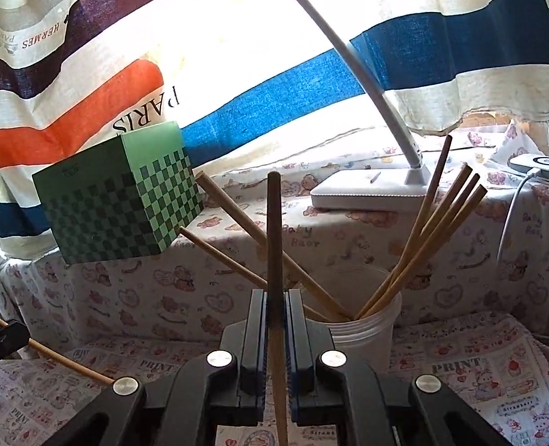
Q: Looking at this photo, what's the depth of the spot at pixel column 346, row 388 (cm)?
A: 6.8 centimeters
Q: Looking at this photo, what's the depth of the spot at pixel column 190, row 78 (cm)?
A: 39.0 centimeters
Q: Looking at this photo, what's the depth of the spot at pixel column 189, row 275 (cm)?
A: 34.0 centimeters
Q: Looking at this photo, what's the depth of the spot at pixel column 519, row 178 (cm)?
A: 25.2 centimeters
